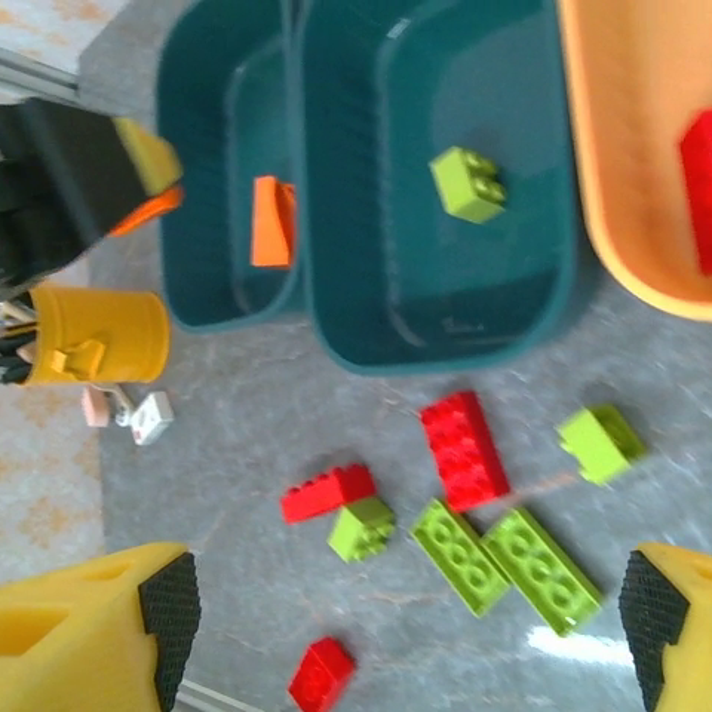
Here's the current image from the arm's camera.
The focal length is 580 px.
Can you tell how far the orange tub at (623, 178) is from the camera? Give it in centimetres. Reply in plain English.

Looks like 25 centimeters.

Follow the gripper's pointing line: does it get within 4 centimeters of the orange tub at (623, 178)?

no

